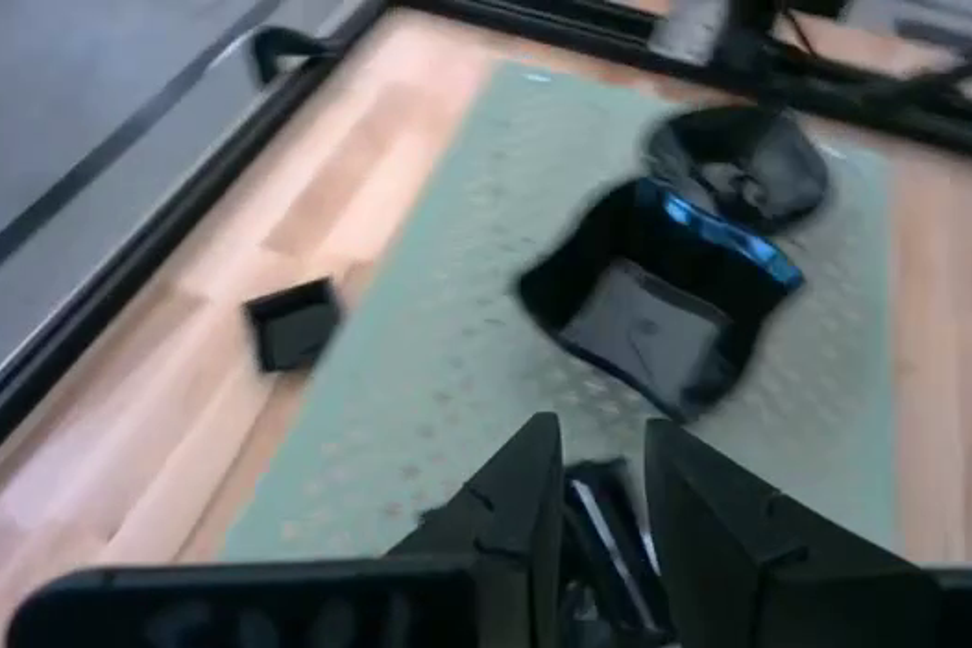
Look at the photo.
**Question:** Between saying the square black dish at [655, 292] is on the photo's right and saying it is on the photo's left, which is accurate, the second or the first?
**Answer:** the first

**Question:** Which half of the picture (right or left) would you mask so that the small square black plate at [294, 316] disappears?
**Answer:** left

